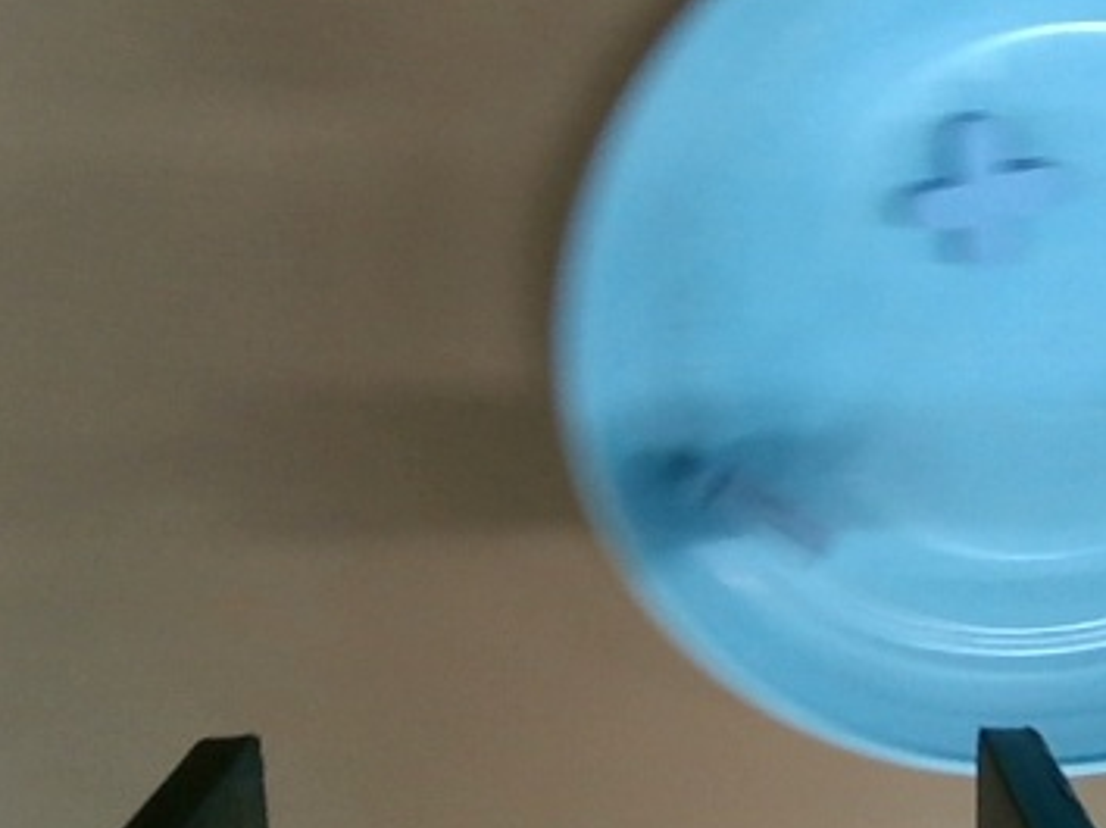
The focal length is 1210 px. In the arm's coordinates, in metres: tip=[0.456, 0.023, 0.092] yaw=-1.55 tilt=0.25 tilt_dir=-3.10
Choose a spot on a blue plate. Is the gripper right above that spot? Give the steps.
Blue plate: at (1101, 276)
Going straight down, the gripper lands at: (637, 483)
Error right in the image ≈ 0.092 m
Error up in the image ≈ 0.034 m
Image right, in the arm's axes = (cos(yaw), sin(yaw)) = (cos(-1.55), sin(-1.55)) = (0.021, -1.000)
Image up, in the arm's axes = (-sin(yaw), cos(yaw)) = (1.000, 0.021)
Move = error right × image right + error up × image up = 0.092 × (0.021, -1.000) + 0.034 × (1.000, 0.021) = (0.036, -0.091) m
Goal = tip + move = (0.456, 0.023) + (0.036, -0.091) = (0.492, -0.068) m
Length of the move = √(0.036² + (-0.091)²) = 0.098 m
Lined up (within 0.02 m)? 0.098 ≥ 0.02, so no
